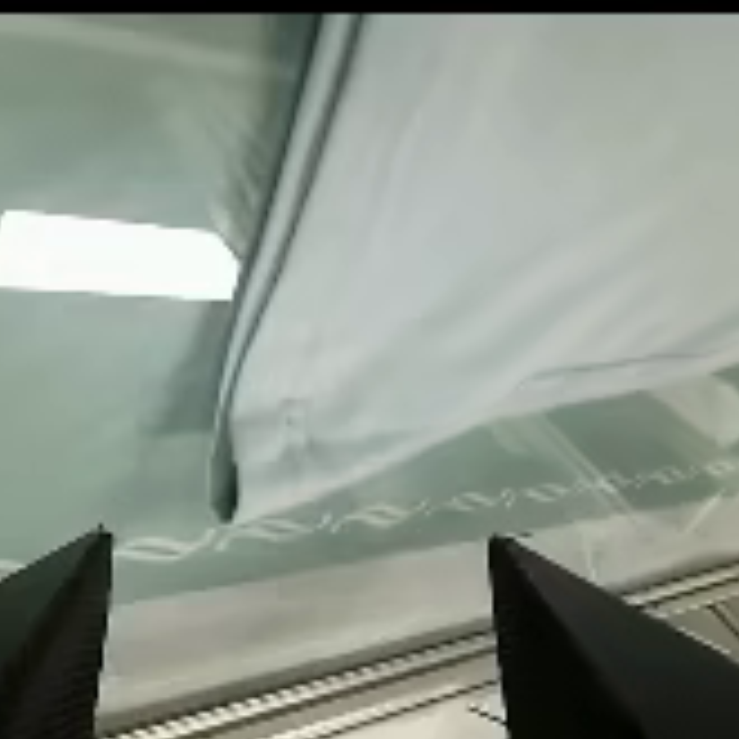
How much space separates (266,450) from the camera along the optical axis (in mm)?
253

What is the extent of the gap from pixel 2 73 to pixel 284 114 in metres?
0.051

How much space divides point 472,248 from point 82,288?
9.2cm

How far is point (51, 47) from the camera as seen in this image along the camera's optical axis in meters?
0.158

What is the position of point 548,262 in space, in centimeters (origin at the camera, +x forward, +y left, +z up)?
(26.4, -4.3, 2.6)

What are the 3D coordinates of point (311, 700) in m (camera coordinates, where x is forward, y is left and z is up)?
(0.361, 0.020, -0.113)

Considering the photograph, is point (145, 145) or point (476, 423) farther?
point (476, 423)

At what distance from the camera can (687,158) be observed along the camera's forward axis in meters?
0.266

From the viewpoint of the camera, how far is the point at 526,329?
279 mm

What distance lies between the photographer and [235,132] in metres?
0.187

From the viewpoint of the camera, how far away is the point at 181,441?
0.768 feet

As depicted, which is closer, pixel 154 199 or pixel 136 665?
pixel 154 199

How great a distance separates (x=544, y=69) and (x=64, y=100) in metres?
0.099

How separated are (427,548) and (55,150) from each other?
0.200 m

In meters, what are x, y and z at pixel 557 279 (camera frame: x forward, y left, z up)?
(0.272, -0.047, 0.022)

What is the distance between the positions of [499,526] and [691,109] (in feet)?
0.493

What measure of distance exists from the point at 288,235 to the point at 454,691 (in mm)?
265

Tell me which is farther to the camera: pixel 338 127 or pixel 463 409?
pixel 463 409

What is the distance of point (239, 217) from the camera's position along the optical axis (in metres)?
0.201

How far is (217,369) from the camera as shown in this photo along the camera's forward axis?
22.6cm

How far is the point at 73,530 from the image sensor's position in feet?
0.766
